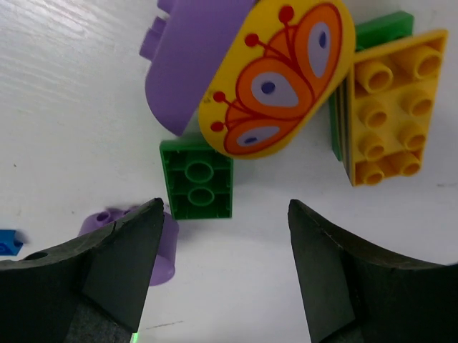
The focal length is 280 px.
Suppose the image is mirrored top-to-bottom; is the green lego located at [393, 26] then positioned lower in it than the green block located at [197, 173]?
=> yes
Wiping the photo from its right edge toward its left edge, which gets reached sooner, the green lego located at [393, 26] or the green block located at [197, 173]?
=> the green lego
If you tore the picture into two strips with a vertical tear separating the green lego located at [393, 26] from the green block located at [197, 173], which strip would the green lego located at [393, 26] be on, the right or left strip?
=> right
